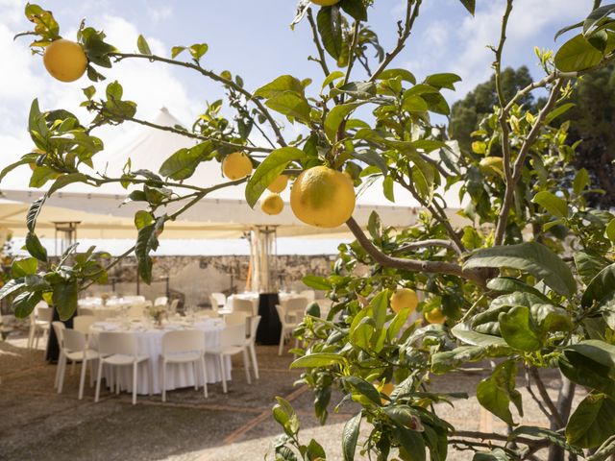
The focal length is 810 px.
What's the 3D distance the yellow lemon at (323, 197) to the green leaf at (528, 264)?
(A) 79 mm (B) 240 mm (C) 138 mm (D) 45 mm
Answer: B
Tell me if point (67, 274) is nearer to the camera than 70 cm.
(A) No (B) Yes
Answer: A
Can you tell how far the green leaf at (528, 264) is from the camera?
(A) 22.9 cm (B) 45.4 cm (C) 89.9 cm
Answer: C
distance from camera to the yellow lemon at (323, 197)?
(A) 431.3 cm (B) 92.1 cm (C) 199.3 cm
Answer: B
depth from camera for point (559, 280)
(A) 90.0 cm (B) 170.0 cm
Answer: A
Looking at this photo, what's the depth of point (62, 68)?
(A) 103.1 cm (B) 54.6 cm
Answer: A
